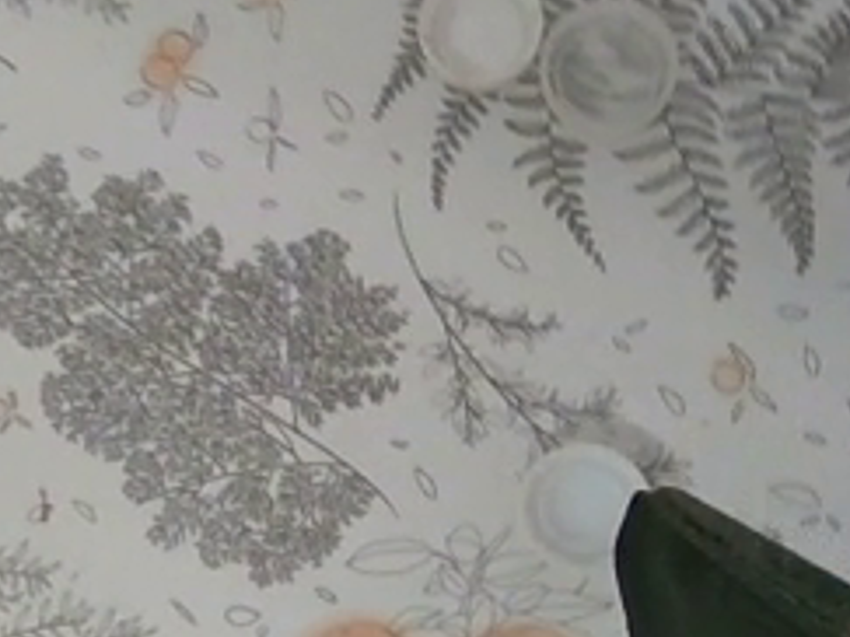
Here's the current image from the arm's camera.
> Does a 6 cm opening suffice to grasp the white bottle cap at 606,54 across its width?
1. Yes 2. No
1
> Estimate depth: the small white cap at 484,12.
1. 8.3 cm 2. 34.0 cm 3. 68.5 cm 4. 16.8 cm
2
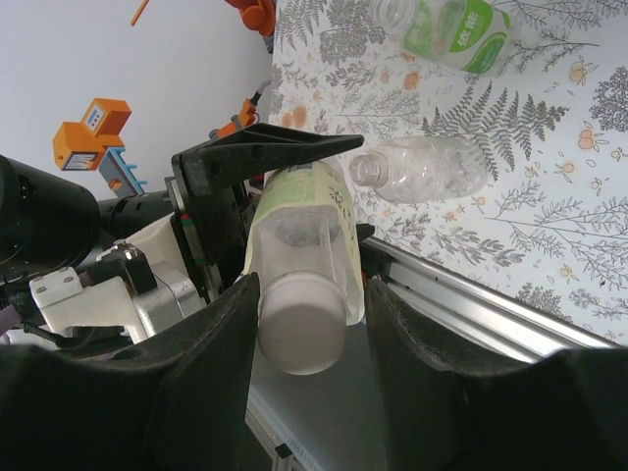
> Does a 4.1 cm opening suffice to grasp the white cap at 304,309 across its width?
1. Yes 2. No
1
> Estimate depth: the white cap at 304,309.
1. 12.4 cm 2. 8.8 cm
1
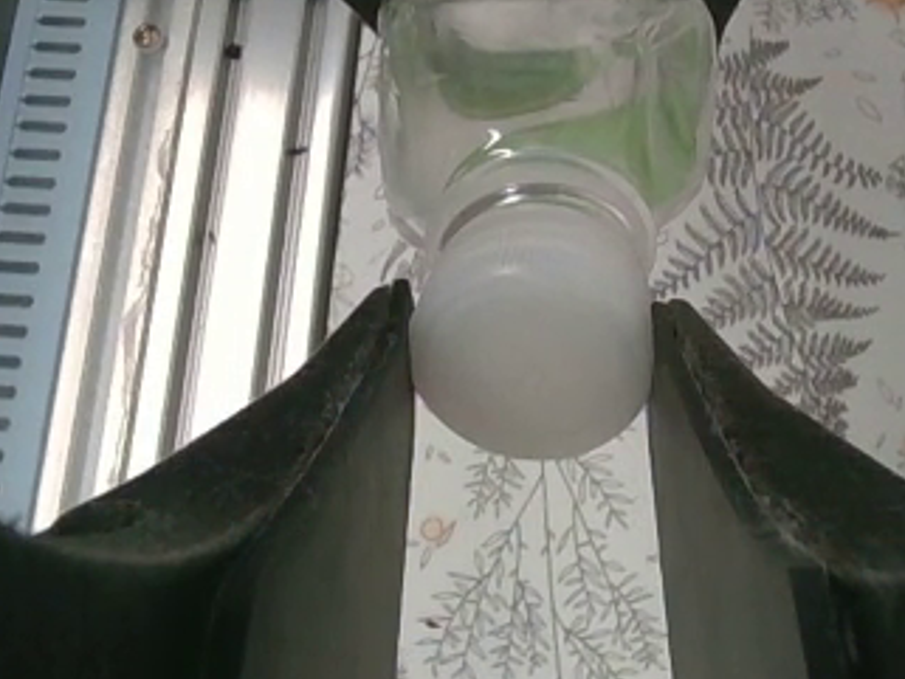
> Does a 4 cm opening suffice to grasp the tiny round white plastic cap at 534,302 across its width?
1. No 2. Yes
2
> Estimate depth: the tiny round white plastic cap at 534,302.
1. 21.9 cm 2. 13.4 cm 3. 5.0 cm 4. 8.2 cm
2
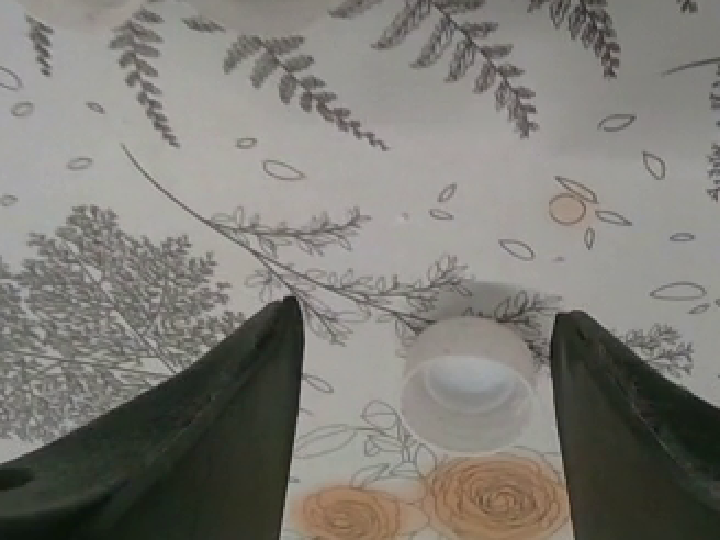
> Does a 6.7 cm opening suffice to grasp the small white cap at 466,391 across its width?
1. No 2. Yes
2
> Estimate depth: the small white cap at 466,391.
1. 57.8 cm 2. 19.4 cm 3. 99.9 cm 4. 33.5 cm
2
